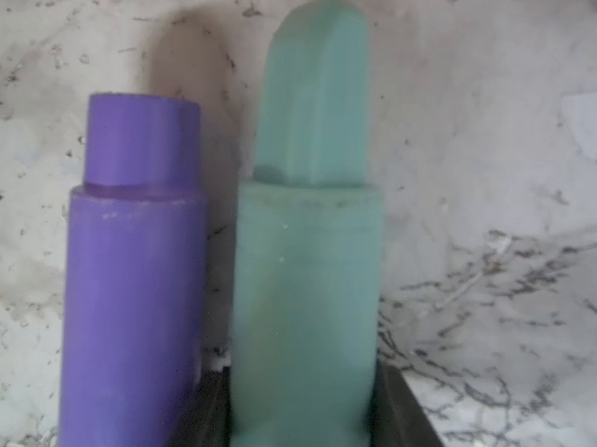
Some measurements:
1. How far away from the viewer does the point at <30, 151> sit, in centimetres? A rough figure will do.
11 cm
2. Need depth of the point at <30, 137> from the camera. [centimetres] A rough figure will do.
11 cm
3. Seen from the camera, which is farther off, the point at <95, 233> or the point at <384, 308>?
The point at <384, 308>
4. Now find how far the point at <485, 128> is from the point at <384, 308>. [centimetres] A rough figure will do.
5 cm
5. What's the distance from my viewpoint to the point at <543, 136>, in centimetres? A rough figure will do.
9 cm
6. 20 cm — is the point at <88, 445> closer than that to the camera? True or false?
True
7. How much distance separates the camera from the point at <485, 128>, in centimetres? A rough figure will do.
9 cm
